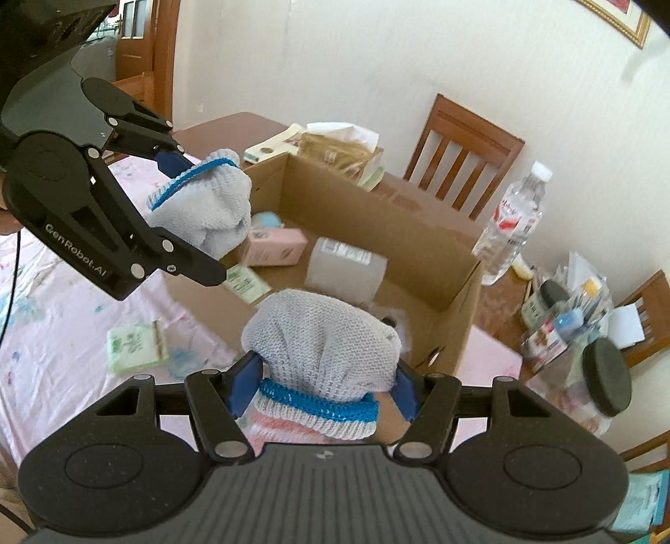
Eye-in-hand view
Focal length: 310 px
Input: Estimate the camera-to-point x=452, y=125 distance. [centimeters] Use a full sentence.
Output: Point x=452, y=125 appears at a camera distance of 101.6 centimetres.
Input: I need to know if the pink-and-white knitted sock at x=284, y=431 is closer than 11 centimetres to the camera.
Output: no
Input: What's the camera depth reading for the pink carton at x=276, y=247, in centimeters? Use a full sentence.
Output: The estimated depth of the pink carton at x=276, y=247 from the camera is 35.8 centimetres.
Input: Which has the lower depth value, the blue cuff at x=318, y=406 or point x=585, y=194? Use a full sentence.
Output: In this photo, of the blue cuff at x=318, y=406 and point x=585, y=194, the one closer to the camera is the blue cuff at x=318, y=406.
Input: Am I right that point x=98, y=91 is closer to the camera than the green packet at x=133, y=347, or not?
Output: yes
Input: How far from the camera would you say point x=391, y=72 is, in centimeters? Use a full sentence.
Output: Point x=391, y=72 is at a depth of 103.8 centimetres.
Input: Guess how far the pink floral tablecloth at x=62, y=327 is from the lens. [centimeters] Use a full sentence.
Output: The z-distance from the camera to the pink floral tablecloth at x=62, y=327 is 26.0 centimetres.
